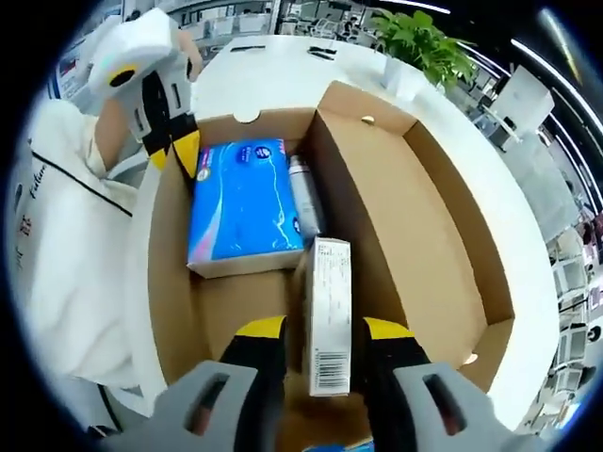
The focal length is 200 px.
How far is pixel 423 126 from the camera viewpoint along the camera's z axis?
0.232m

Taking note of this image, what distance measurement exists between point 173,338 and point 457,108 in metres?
1.278

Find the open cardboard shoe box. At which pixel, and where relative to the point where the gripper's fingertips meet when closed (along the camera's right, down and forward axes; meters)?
(424,235), offset (0.085, -0.050, 0.033)

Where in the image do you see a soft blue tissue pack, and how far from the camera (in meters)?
(245, 202), 0.159 meters

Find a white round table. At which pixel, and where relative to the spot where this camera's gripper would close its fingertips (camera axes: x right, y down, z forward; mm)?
[273,71], offset (-142, -531, 315)

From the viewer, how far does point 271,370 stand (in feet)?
0.195

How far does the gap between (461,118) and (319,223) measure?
95.0 cm

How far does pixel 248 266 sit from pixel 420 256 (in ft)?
0.483

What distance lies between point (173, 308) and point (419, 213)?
22.7cm

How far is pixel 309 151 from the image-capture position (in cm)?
22.5

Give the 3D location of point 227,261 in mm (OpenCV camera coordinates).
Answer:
(-71, 25, 144)

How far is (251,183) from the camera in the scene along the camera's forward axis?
0.553ft

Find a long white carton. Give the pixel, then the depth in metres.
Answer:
(328, 311), 0.130 metres

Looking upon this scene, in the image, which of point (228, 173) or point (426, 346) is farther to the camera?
point (228, 173)

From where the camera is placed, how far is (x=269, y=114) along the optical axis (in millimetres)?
179

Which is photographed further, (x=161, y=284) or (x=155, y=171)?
(x=155, y=171)

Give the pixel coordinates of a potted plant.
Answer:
[424, 42]

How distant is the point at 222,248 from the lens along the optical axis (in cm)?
14.0

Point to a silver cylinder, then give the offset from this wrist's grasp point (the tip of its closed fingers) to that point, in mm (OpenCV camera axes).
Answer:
[303,193], offset (-25, -94, 80)

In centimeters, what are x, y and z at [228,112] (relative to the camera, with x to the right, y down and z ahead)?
(-17.2, -22.7, 30.7)

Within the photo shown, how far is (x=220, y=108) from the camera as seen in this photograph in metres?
0.312

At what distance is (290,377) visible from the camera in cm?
15.0

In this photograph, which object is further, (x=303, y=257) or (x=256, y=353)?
(x=303, y=257)
